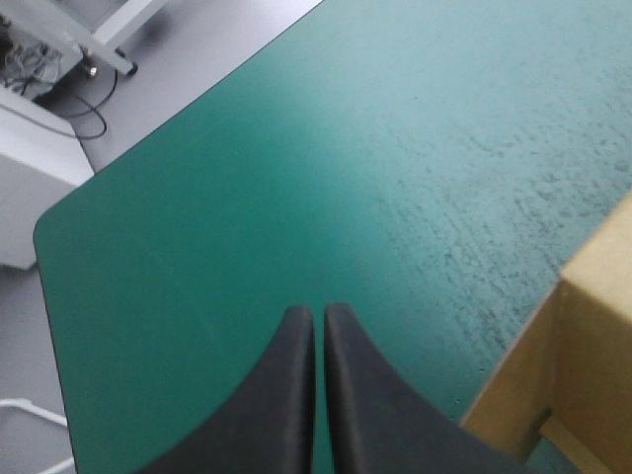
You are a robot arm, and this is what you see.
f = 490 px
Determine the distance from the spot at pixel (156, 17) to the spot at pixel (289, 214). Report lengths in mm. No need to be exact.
1678 mm

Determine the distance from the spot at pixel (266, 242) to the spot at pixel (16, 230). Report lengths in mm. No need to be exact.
1445 mm

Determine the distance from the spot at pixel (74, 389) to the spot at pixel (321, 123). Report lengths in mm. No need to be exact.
385 mm

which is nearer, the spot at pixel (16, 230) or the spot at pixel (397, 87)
the spot at pixel (397, 87)

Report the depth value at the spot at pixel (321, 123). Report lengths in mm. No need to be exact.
506 mm

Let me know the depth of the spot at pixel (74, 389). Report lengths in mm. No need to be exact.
526 mm

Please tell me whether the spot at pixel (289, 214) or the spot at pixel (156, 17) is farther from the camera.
the spot at pixel (156, 17)

